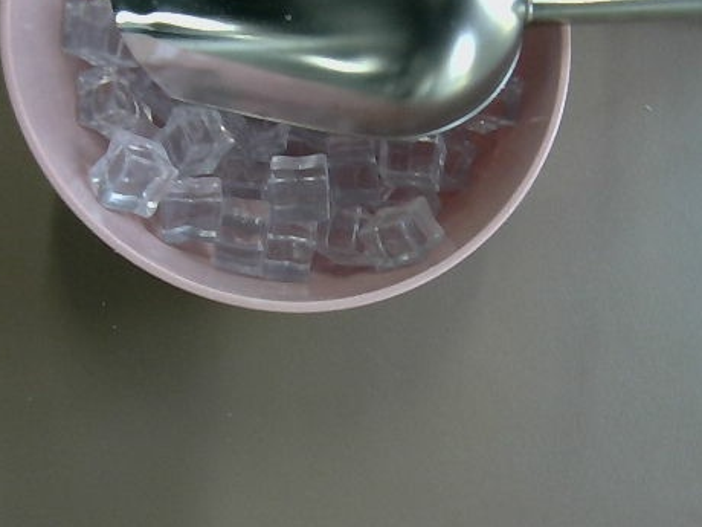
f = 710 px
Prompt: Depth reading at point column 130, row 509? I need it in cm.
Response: 31.5 centimetres

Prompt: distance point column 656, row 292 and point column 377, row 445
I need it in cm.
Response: 15.9 centimetres

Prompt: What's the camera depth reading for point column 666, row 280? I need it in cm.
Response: 35.5 centimetres

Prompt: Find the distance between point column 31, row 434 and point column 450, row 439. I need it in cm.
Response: 19.4 centimetres

